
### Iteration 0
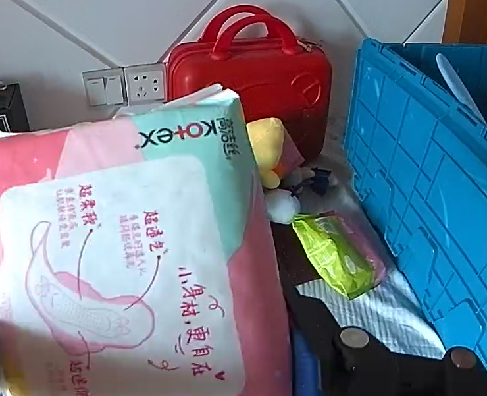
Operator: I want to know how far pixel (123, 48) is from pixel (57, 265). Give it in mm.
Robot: approx. 725 mm
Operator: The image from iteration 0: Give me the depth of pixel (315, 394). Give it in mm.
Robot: approx. 77 mm
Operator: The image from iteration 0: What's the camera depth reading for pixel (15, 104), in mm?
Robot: approx. 648 mm

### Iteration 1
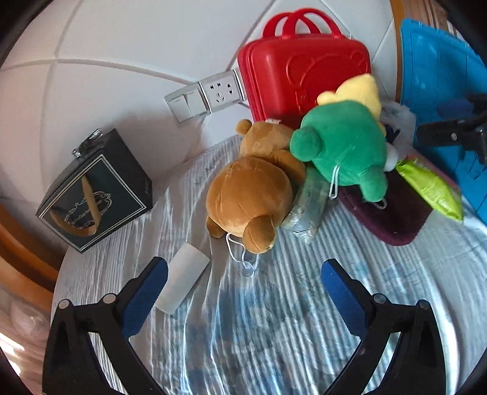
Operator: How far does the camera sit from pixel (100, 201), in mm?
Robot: approx. 307 mm

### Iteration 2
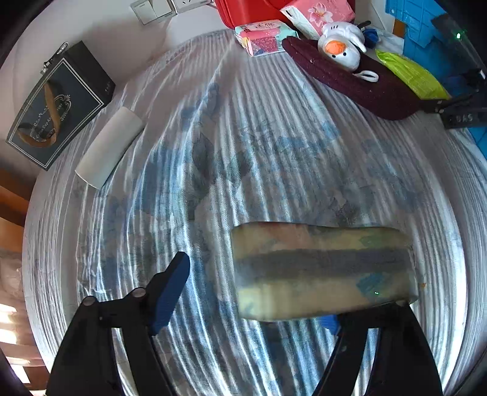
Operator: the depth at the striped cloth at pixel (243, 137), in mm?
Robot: approx. 170 mm
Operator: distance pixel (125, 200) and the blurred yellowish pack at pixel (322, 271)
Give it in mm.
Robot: approx. 191 mm
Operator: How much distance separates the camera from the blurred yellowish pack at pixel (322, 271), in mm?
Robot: approx. 71 mm
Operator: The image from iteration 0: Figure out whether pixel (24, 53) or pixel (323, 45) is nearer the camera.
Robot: pixel (24, 53)
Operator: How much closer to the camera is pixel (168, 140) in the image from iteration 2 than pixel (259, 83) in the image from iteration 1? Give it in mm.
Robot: 90 mm
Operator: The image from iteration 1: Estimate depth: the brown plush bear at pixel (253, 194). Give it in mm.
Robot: approx. 215 mm
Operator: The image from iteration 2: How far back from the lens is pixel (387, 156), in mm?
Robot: approx. 136 mm
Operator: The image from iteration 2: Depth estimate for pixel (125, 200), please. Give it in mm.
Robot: approx. 171 mm
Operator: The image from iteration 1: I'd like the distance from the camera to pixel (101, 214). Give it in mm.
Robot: approx. 323 mm
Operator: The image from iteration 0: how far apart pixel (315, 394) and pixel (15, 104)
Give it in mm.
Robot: approx. 748 mm
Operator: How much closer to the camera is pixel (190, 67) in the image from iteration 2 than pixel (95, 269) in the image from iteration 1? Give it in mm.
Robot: 68 mm
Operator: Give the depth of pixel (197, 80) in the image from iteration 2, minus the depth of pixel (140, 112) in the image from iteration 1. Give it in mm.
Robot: -109 mm
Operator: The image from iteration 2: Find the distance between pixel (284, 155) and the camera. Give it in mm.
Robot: approx. 155 mm
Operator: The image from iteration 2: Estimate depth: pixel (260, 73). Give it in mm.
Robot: approx. 204 mm
